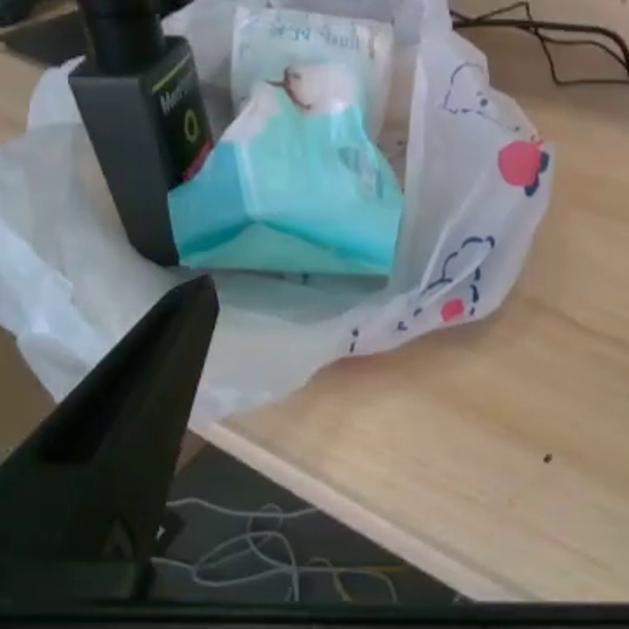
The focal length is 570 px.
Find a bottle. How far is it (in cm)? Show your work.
Location: (145, 130)
Edges: (91, 141), (203, 113)
Size in the image = √((203 − 91)² + (141 − 113)²) = 115 px
Physical size ≈ 5.1 cm
Distance from the camera = focal length × physical size ÷ size in the image = 570 × 5.1 ÷ 115 = 25.3 cm
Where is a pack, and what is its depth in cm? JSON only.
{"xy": [297, 184], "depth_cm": 23.7}
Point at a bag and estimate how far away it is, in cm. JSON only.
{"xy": [421, 262], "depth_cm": 24.2}
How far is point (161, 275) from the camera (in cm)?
27.6
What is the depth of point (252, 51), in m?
0.319
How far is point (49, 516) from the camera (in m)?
0.066
